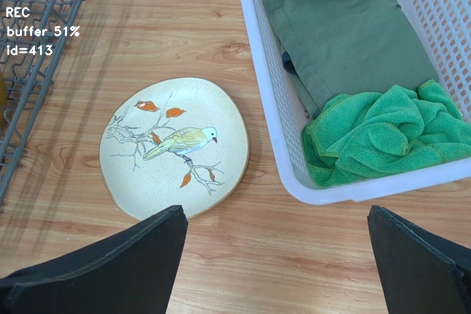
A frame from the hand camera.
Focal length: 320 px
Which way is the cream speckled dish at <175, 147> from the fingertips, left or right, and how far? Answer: Left 138 mm.
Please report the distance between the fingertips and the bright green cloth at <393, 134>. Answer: 210 mm.
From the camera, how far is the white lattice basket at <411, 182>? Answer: 291 mm.
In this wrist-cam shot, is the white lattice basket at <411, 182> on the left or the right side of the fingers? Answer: Right.
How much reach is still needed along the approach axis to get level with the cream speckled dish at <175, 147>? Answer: 221 mm.
